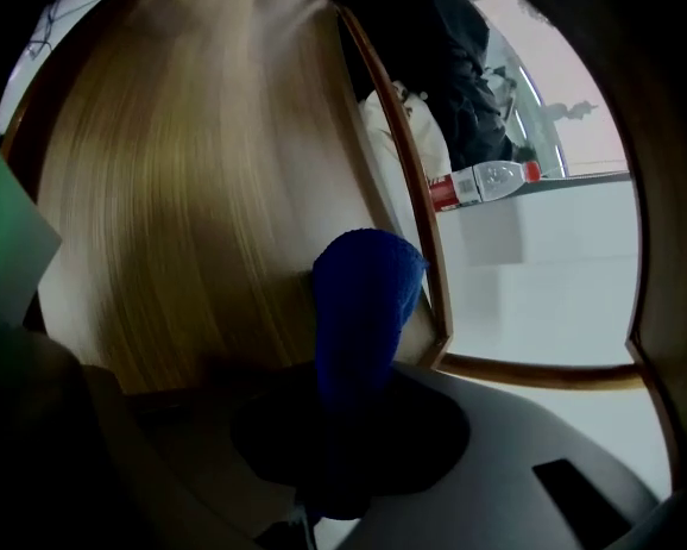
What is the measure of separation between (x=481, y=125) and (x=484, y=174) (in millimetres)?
122

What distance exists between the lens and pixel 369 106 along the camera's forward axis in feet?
0.763

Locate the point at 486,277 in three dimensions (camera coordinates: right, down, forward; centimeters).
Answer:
(21.3, 0.5, 22.5)

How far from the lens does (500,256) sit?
20.2 centimetres

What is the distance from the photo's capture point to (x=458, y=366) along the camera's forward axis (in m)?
0.152

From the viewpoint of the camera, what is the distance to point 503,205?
180mm

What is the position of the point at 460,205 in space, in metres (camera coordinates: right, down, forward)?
(0.192, -0.115, 0.253)

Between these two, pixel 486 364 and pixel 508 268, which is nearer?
pixel 486 364

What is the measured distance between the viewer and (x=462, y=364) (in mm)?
150

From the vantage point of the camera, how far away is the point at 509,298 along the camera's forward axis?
0.683ft

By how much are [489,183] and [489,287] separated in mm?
161

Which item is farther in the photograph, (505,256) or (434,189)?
(434,189)

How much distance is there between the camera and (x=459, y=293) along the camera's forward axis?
263 millimetres

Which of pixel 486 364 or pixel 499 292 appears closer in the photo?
pixel 486 364

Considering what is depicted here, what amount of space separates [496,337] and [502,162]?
0.284 meters

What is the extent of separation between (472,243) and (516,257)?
0.217ft

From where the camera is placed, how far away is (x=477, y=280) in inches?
9.28

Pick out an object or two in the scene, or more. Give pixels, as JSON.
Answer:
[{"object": "blue cloth", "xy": [364, 292]}]
